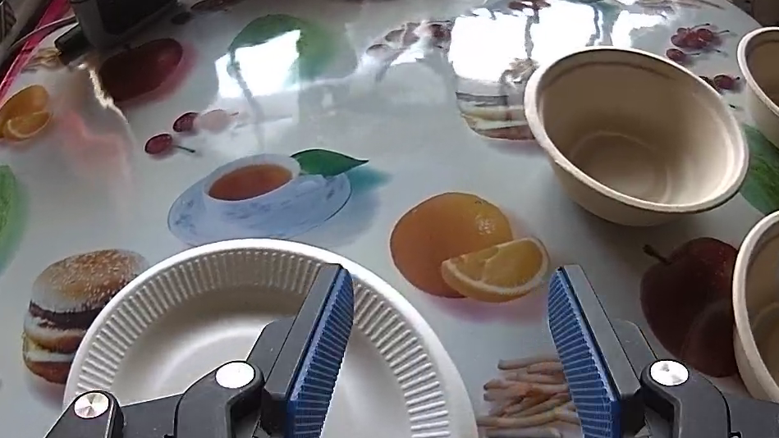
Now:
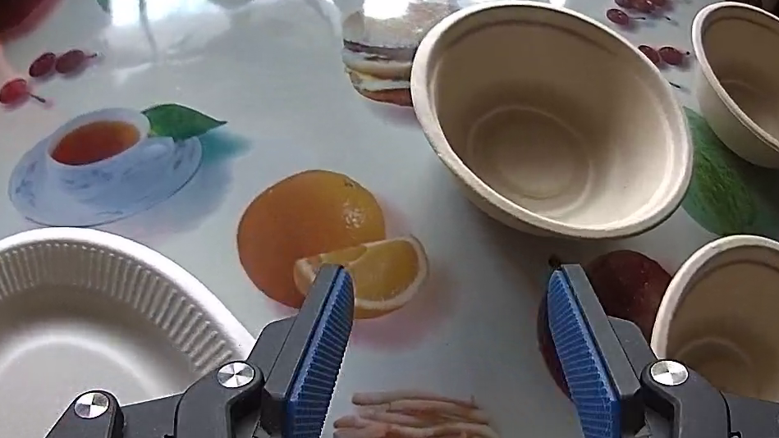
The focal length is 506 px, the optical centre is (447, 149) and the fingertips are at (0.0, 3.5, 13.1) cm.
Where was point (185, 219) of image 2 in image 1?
[343, 236]
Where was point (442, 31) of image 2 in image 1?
[541, 74]
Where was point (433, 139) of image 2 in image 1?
[551, 153]
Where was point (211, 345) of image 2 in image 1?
[392, 327]
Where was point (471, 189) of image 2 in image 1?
[587, 190]
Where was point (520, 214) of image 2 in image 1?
[631, 202]
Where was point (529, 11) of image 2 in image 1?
[605, 54]
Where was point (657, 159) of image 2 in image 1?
[720, 160]
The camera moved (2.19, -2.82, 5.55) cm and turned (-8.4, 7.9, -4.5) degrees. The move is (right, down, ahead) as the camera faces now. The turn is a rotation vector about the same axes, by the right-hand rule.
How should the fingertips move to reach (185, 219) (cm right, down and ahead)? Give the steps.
Same point in image 1: (343, 236)
Lens distortion: too large to triangulate
Depth by eye ≈ 19.9 cm
Right of the camera ≈ -11.4 cm
Down from the camera ≈ 3.1 cm
From the fingertips = (right, down, depth) - fingertips = (-11.4, 3.1, 19.9) - (0.0, 3.5, 13.1) = (-11.4, -0.4, 6.8) cm
Between the fingers? no
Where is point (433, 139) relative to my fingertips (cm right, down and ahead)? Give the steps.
Same point in image 1: (551, 153)
Lens distortion: small
With the camera's turn undone = (551, 153) rotated by (8.4, -7.9, 4.5) degrees = (483, 84)
Disparity in y = 84 - 139 = -55 px
Pixels from centre = 84 - 149 = -65 px
Depth = (focal length · move down - pixels from centre · move ahead) / disparity = (506 · (-2.82) - (-65) · 5.55) / (-55) = (-1426.92 - (-360.75)) / (-55) = -1066.17 / (-55) = 19.4 cm
Right of the camera = (x - centre x) · depth / focal length = (433 - 447) · 19.4 / 506 = -0.5 cm
Down from the camera = (y - centre y) · depth / focal length = (139 - 149) · 19.4 / 506 = -0.4 cm
From the fingertips = (right, down, depth) - fingertips = (-0.5, -0.4, 19.4) - (0.0, 3.5, 13.1) = (-0.5, -3.9, 6.3) cm
Between the fingers? no
